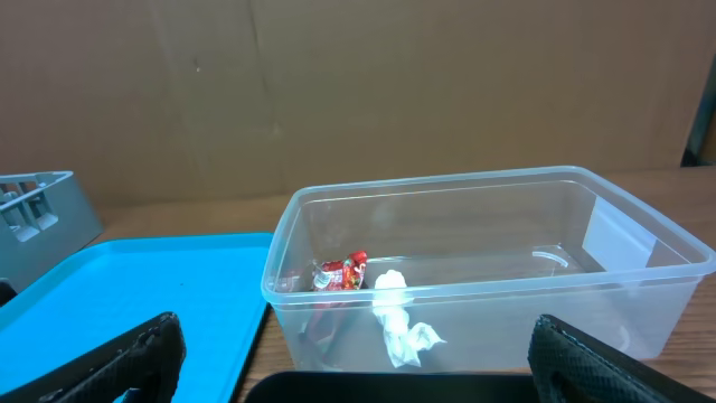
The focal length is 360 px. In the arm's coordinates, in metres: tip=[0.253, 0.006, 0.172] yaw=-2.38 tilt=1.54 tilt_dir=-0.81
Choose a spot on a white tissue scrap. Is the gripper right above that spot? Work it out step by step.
White tissue scrap: pixel (406, 341)
Going straight down, the gripper lands: below the picture
Offset right in the picture ≈ 0.026 m
Offset up in the picture ≈ 0.133 m
Picture right, in the arm's axes = (cos(yaw), sin(yaw)) = (cos(-2.38), sin(-2.38)) = (-0.724, -0.690)
Picture up, in the arm's axes = (-sin(yaw), cos(yaw)) = (0.690, -0.724)
Move = offset right * picture right + offset up * picture up = 0.026 * (-0.724, -0.690) + 0.133 * (0.690, -0.724) = (0.073, -0.114) m
Goal = tip + move = (0.253, 0.006) + (0.073, -0.114) = (0.326, -0.108) m
Length of the move = sqrt(0.073^2 + (-0.114)^2) = 0.135 m
Lined up (within 0.02 m)? 0.135 >= 0.02, so no
